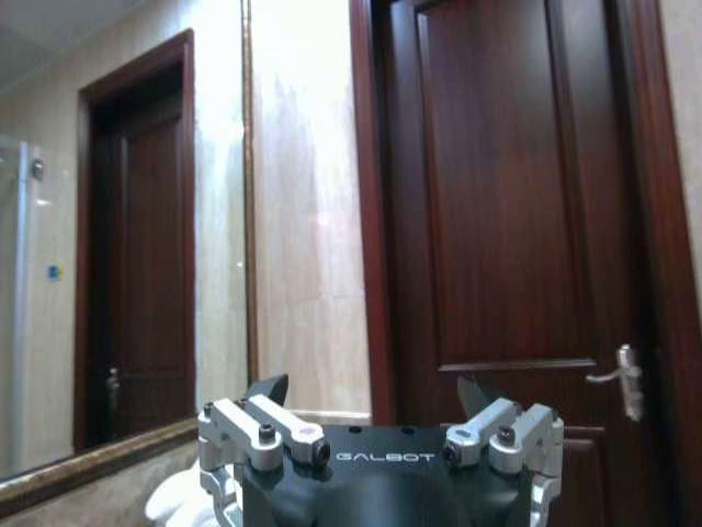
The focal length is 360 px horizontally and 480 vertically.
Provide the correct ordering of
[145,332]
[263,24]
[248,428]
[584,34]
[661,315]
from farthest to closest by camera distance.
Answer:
[145,332] → [263,24] → [584,34] → [661,315] → [248,428]

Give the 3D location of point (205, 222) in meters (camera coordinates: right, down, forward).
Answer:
(-0.586, -0.130, 1.383)

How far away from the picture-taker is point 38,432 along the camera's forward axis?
1575 millimetres

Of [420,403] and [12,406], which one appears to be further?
[12,406]

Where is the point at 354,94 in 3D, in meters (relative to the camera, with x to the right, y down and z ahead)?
(-0.006, -0.419, 1.161)

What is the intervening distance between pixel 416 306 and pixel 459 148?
0.40m

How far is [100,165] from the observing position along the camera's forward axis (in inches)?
65.38

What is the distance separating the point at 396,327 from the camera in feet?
3.68

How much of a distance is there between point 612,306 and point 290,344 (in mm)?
952

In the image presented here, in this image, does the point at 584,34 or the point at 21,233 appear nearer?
the point at 584,34

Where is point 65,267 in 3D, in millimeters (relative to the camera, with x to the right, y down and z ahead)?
(-1325, 1, 1612)

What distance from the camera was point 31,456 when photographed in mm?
1520

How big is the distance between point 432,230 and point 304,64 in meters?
0.63

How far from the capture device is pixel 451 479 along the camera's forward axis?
0.392 feet

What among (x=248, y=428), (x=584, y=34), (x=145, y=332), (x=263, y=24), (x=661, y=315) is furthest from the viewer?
(x=145, y=332)

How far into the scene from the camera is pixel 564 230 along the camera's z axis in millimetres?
1012

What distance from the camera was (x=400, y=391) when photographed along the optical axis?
1.10 m

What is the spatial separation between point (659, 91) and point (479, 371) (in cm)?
69.6

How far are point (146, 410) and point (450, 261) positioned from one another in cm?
132.2

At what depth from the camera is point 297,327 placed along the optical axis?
1198 mm

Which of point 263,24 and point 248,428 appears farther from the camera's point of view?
point 263,24

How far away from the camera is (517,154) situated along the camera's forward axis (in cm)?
107.0

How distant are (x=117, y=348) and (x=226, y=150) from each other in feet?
2.83
